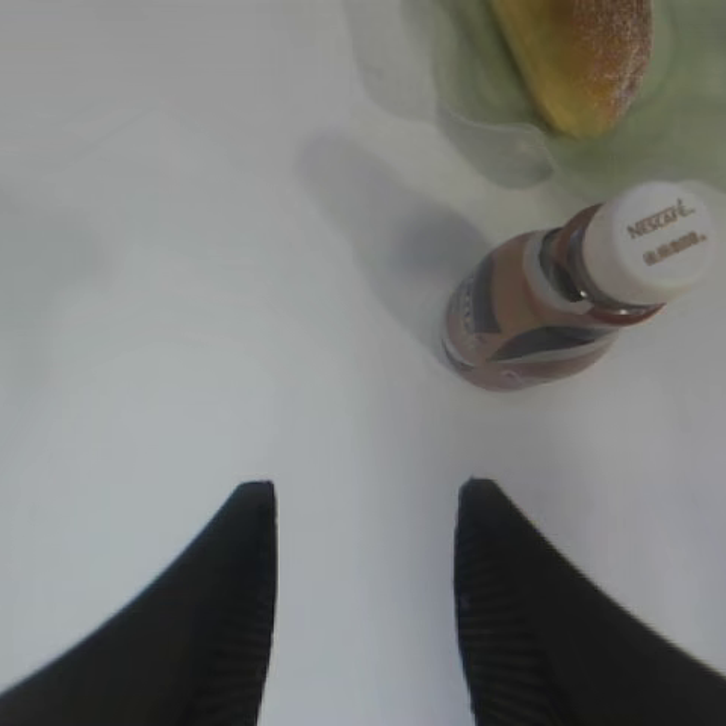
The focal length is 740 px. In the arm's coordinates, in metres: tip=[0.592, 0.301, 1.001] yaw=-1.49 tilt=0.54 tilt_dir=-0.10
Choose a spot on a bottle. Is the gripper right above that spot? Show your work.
Bottle: at (542, 309)
Going straight down, the gripper lands at: (308, 483)
Gap right in the image ≈ 0.072 m
Gap up in the image ≈ 0.061 m
Image right, in the arm's axes = (cos(yaw), sin(yaw)) = (cos(-1.49), sin(-1.49)) = (0.081, -0.997)
Image up, in the arm's axes = (-sin(yaw), cos(yaw)) = (0.997, 0.081)
Move = gap right * image right + gap up * image up = 0.072 * (0.081, -0.997) + 0.061 * (0.997, 0.081) = (0.067, -0.067) m
Goal = tip + move = (0.592, 0.301) + (0.067, -0.067) = (0.659, 0.234) m
Length of the move = sqrt(0.067^2 + (-0.067)^2) = 0.095 m
Lined up (within 0.02 m)? 0.095 >= 0.02, so no
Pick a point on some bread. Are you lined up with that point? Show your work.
Bread: at (583, 52)
Going straight down, the gripper lands at: (308, 483)
Gap right in the image ≈ 0.113 m
Gap up in the image ≈ 0.186 m
Image right, in the arm's axes = (cos(yaw), sin(yaw)) = (cos(-1.49), sin(-1.49)) = (0.081, -0.997)
Image up, in the arm's axes = (-sin(yaw), cos(yaw)) = (0.997, 0.081)
Move = gap right * image right + gap up * image up = 0.113 * (0.081, -0.997) + 0.186 * (0.997, 0.081) = (0.195, -0.098) m
Goal = tip + move = (0.592, 0.301) + (0.195, -0.098) = (0.787, 0.203) m
Length of the move = sqrt(0.195^2 + (-0.098)^2) = 0.218 m
Lined up (within 0.02 m)? 0.218 >= 0.02, so no
